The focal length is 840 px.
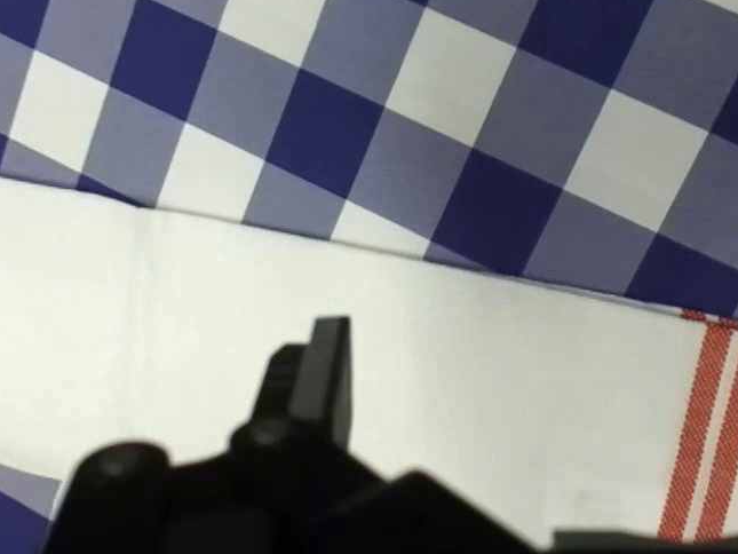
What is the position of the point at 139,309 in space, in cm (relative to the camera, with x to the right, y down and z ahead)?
(-10.8, 1.5, 40.4)

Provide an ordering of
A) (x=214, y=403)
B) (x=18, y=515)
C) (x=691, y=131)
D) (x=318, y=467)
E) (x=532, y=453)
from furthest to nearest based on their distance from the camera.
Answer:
(x=18, y=515)
(x=214, y=403)
(x=532, y=453)
(x=691, y=131)
(x=318, y=467)

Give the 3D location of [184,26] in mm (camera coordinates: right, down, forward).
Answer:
(-81, -111, 374)

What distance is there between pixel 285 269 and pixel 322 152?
5.5 centimetres

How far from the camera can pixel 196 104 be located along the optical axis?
14.94 inches

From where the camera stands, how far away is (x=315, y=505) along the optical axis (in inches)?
4.04

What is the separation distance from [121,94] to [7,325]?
0.132m

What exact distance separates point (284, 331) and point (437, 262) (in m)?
0.078

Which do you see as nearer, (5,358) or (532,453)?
(532,453)

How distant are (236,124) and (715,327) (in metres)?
0.221

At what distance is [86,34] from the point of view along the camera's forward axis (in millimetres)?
389

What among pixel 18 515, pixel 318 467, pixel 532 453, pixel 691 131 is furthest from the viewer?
pixel 18 515

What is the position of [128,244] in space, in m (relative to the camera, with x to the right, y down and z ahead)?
(-0.111, -0.015, 0.397)

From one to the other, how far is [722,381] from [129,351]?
0.269m

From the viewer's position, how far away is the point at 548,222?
0.345m

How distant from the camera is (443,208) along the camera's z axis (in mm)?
356

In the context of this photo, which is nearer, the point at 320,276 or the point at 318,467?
the point at 318,467

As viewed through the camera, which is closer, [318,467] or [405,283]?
[318,467]

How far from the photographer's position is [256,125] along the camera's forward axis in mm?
373

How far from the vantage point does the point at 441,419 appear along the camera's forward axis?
0.371 metres

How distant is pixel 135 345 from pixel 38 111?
11.9 centimetres

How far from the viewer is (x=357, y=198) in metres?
0.366

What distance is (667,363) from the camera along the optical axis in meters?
0.337
